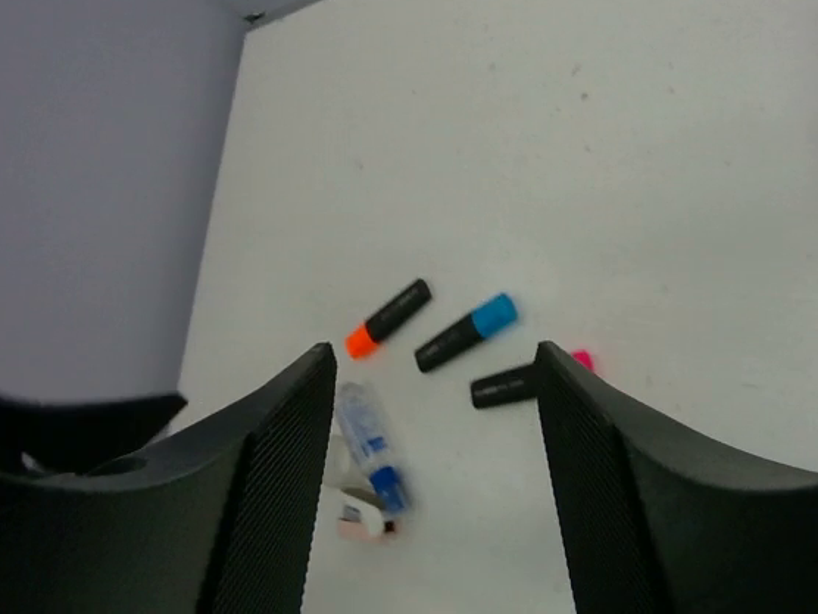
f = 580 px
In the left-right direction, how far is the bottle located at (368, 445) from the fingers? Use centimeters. left 6.3 cm
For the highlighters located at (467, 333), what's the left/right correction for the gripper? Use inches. right 0.9 in
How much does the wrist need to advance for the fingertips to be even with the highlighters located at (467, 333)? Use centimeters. 18.4 cm
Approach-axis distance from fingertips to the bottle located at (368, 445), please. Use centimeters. 12.7 cm
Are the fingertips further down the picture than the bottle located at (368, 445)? no
